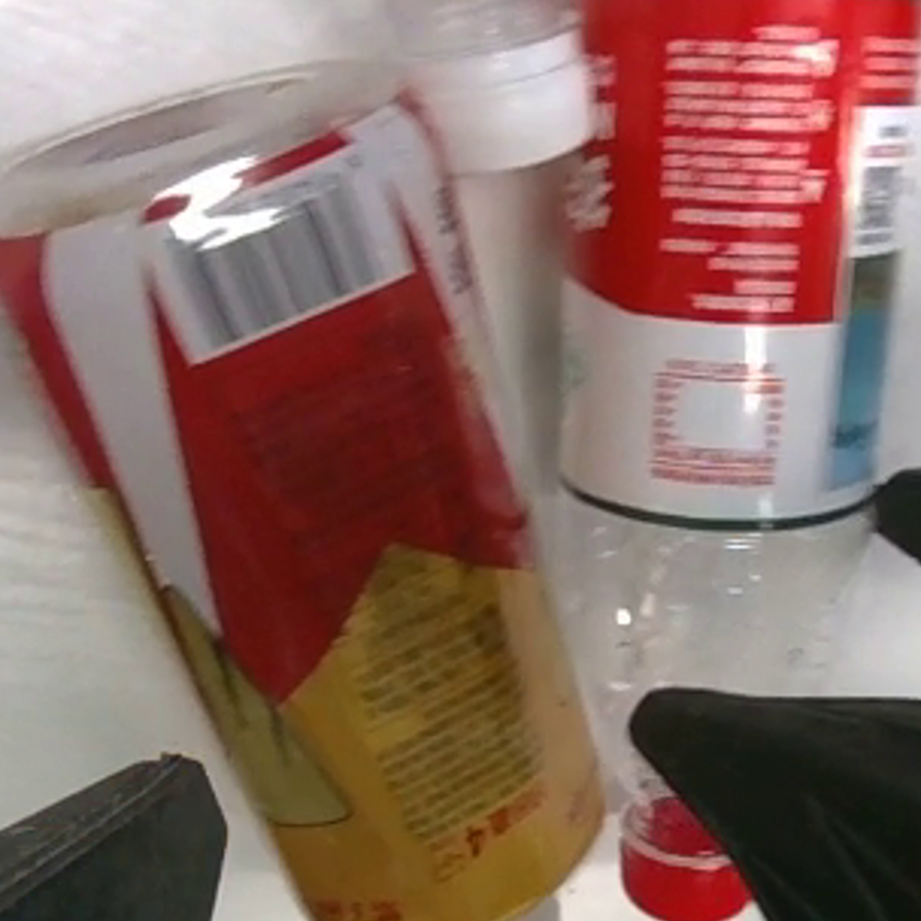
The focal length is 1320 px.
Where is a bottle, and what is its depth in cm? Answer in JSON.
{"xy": [749, 1], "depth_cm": 20.4}
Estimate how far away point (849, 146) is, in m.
0.217
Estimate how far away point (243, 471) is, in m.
0.180
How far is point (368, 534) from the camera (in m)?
0.193
